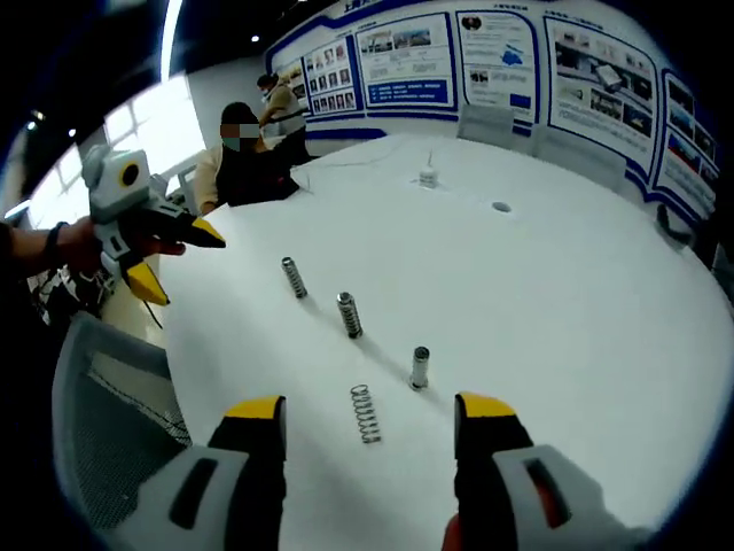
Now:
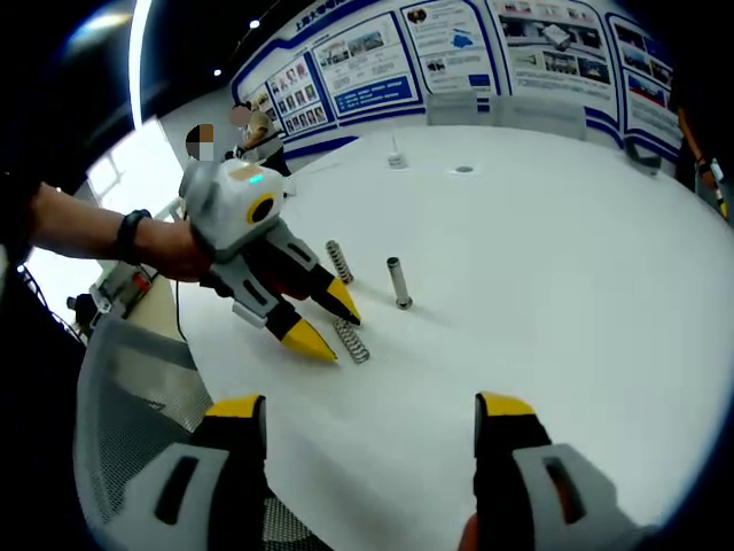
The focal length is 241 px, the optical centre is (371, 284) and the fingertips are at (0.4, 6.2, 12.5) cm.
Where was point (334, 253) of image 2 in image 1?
[347, 308]
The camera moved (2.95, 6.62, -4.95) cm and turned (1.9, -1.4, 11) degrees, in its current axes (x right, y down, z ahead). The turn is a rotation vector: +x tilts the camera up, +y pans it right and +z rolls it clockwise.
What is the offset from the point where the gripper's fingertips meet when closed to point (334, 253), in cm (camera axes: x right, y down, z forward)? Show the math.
Same point in image 1: (347, 308)
Lens distortion: small
With the camera's turn undone = (347, 308) rotated by (-1.9, 1.4, -11) degrees = (359, 320)
Parallax in y = 320 - 253 = 67 px
Pixels from centre = 320 - 284 = 36 px
Depth = (focal length * move down - pixels from centre * move ahead) / parallax = (241 * 6.62 - 36 * (-4.95)) / 67 = (1595.42 - (-178.2)) / 67 = 1773.62 / 67 = 26.5 cm
Right of the camera = (x - centre x) * depth / focal length = (334 - 371) * 26.5 / 241 = -4.1 cm
Down from the camera = (y - centre y) * depth / focal length = (253 - 284) * 26.5 / 241 = -3.4 cm
Offset = (right, down, depth) - fingertips = (-4.1, -3.4, 26.5) - (0.4, 6.2, 12.5) = (-4.5, -9.6, 14.0) cm
Between the fingers? no
